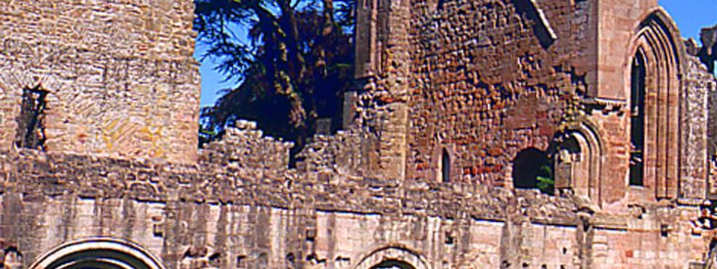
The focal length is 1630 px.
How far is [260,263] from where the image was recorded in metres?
20.9

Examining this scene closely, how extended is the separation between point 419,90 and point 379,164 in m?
1.56

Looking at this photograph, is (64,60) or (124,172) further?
(64,60)

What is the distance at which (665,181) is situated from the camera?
86.3 ft

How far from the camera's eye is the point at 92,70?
2595cm

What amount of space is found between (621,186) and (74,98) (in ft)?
28.4

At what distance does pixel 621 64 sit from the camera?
84.1ft

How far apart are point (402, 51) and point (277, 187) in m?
8.80

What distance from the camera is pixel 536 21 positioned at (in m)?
26.7

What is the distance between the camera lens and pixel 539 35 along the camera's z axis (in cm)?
2659

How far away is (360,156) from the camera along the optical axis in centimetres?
2877

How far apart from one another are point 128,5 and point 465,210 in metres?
6.95

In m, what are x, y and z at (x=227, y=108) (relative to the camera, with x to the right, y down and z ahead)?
(-2.96, -0.60, 37.24)

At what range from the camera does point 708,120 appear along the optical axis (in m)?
27.4

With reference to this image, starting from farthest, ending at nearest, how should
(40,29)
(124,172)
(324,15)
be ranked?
(324,15)
(40,29)
(124,172)

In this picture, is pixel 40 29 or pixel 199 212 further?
pixel 40 29

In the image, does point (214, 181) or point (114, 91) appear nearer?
point (214, 181)

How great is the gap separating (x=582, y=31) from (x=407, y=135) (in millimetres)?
4785

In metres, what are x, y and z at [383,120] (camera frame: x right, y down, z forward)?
(0.45, -0.25, 29.34)

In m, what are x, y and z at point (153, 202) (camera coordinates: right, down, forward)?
(-2.47, 0.83, 19.93)

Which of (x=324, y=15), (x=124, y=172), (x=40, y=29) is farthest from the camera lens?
(x=324, y=15)

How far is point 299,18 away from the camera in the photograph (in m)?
36.6

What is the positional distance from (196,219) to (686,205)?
9380mm
